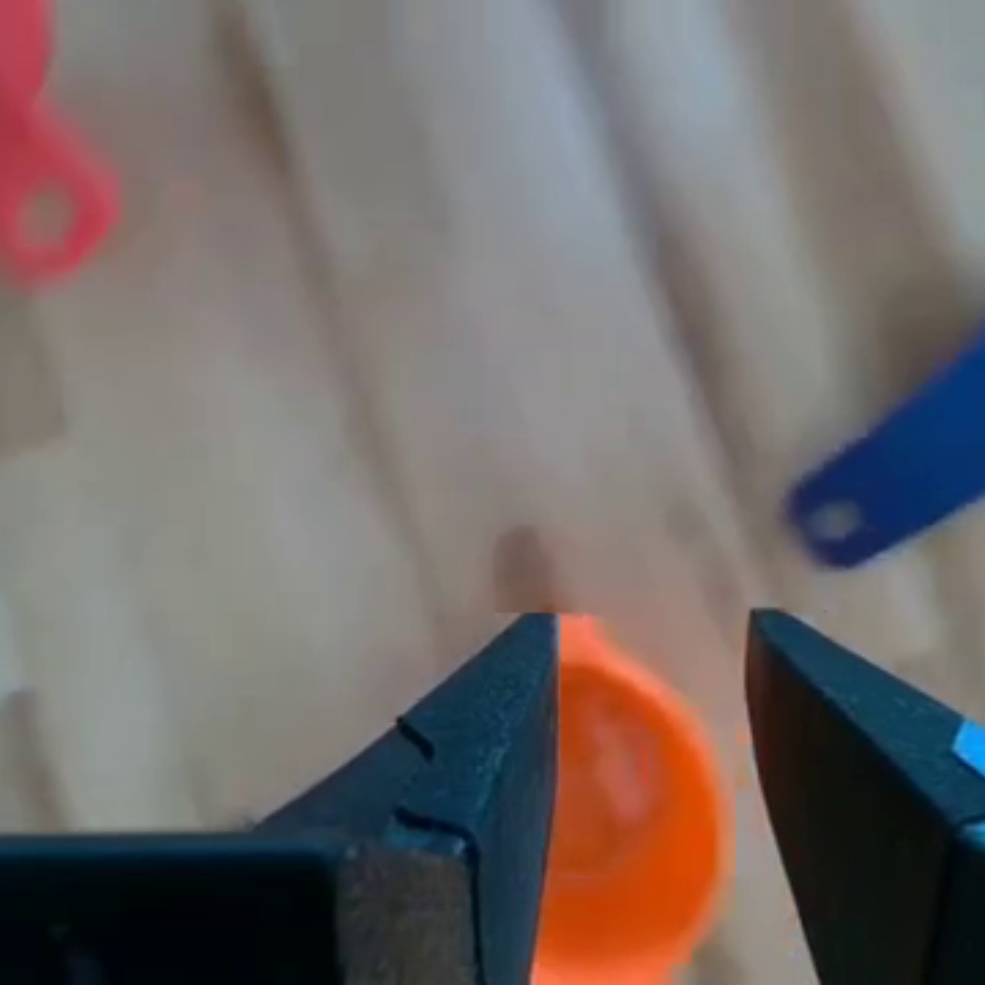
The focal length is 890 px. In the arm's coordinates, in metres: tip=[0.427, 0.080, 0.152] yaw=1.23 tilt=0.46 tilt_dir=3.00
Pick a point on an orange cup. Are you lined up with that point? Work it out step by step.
Orange cup: pixel (644, 816)
Spot straight below the gripper: (663, 604)
Error right in the picture ≈ -0.005 m
Error up in the picture ≈ -0.054 m
Picture right, in the arm's axes = (cos(yaw), sin(yaw)) = (cos(1.23), sin(1.23)) = (0.334, 0.942)
Picture up, in the arm's axes = (-sin(yaw), cos(yaw)) = (-0.942, 0.334)
Move = error right × picture right + error up × picture up = -0.005 × (0.334, 0.942) + (-0.054) × (-0.942, 0.334) = (0.049, -0.023) m
New position = tip + move = (0.427, 0.080) + (0.049, -0.023) = (0.476, 0.057) m
Distance to move = √(0.049² + (-0.023)²) = 0.054 m
Lined up (within 0.02 m)? 0.054 ≥ 0.02, so no
